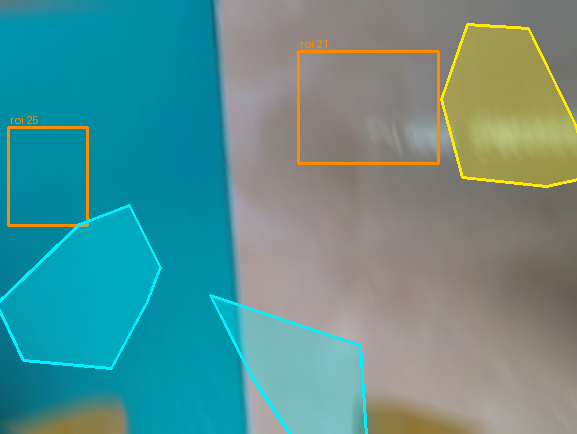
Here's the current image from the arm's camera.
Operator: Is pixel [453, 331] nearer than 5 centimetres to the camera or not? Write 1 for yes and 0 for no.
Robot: 0
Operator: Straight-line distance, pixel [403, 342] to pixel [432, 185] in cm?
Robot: I'd say 2.7 centimetres.
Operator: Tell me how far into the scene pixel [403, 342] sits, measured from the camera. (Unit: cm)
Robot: 12.6 centimetres, roughly.
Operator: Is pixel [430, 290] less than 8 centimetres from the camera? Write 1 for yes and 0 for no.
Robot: 0
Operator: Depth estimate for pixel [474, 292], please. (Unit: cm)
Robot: Approximately 11.8 centimetres.
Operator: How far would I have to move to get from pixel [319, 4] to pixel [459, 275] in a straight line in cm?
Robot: It's about 4.9 centimetres.
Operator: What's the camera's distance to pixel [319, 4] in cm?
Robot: Roughly 12.4 centimetres from the viewpoint.
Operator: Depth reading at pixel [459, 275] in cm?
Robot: Close to 11.9 centimetres.
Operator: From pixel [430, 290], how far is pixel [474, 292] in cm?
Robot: Just about 0.7 centimetres.
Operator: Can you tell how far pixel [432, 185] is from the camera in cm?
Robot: About 11.9 centimetres.
